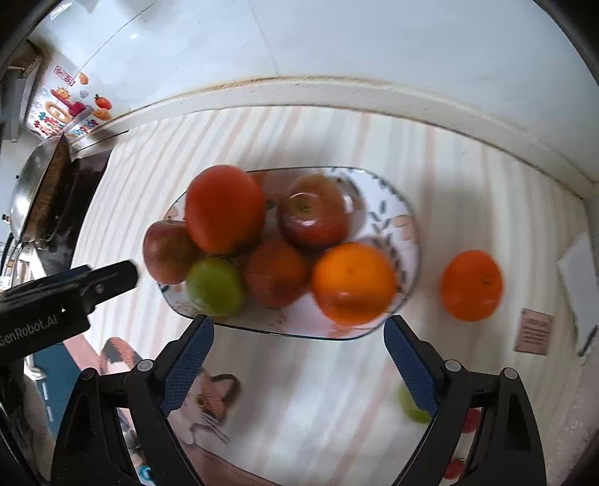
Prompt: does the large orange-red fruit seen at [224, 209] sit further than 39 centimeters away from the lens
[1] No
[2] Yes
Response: 1

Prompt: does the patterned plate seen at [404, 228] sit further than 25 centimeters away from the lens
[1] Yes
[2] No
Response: 2

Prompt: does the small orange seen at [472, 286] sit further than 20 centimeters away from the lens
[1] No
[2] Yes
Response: 1

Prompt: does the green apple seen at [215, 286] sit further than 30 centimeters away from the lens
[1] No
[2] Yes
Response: 1

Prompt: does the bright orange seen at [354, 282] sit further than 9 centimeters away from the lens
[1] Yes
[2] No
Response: 1

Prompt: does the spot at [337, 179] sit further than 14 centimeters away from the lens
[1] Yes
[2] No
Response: 1

